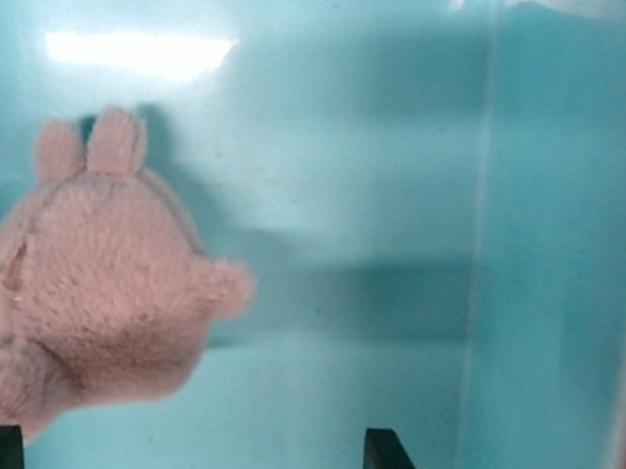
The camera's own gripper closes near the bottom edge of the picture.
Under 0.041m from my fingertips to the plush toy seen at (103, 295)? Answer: No.
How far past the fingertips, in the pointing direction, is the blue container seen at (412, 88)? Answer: 6.2cm more.
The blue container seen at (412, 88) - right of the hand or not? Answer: Yes.
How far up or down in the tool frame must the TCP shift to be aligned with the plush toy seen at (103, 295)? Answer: You'd move 4.4cm up.
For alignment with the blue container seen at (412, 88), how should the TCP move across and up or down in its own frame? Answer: It's 7.8cm right and 11.5cm up.
